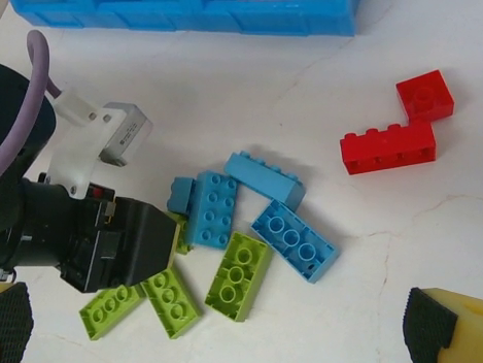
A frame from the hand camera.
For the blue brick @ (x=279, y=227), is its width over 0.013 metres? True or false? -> True.
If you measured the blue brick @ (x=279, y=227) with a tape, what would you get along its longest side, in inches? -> Tip to tip, the blue brick @ (x=279, y=227) measures about 2.6 inches.
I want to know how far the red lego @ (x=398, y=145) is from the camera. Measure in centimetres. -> Looking through the camera, the red lego @ (x=398, y=145) is about 28.9 centimetres away.
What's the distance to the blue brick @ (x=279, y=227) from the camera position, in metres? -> Along the camera's viewing axis, the blue brick @ (x=279, y=227) is 0.323 metres out.
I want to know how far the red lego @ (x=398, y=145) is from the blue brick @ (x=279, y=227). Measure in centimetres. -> Straight-line distance, the red lego @ (x=398, y=145) to the blue brick @ (x=279, y=227): 10.7 centimetres.
